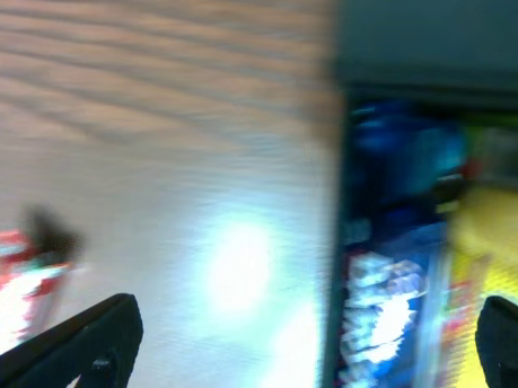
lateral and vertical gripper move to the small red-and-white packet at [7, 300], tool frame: left 0.16 metres; down 0.07 metres
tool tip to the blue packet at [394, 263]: 0.05 metres
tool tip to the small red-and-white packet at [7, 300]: 0.20 metres
